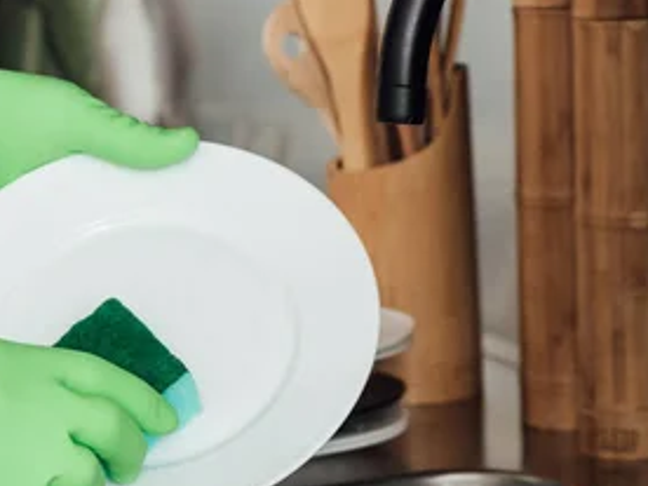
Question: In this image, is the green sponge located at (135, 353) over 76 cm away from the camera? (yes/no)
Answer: yes

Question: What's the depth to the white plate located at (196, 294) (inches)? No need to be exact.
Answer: 67 in

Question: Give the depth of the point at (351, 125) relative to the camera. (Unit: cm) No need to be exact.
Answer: 213 cm

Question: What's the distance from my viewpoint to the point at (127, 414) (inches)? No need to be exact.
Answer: 62 in

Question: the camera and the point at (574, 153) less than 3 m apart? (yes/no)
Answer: yes

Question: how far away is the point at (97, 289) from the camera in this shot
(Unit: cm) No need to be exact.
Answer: 172 cm

